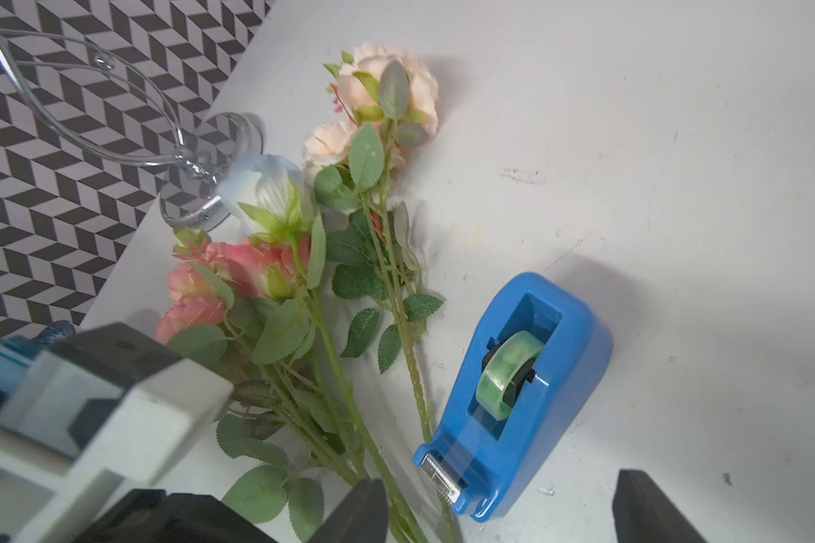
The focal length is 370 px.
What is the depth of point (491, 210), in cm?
25.8
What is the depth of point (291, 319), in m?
0.25
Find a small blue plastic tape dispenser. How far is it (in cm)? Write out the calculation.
Position in the image: (540, 349)
Opposite edges: (444, 497), (574, 297)
Size in the image = sqrt((574 - 444)**2 + (497 - 297)**2) = 239 px
Actual size ~ 10.4 cm
Distance = focal length * actual size / size in the image = 370 * 10.4 / 239 = 16.1 cm
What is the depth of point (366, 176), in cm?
25.7
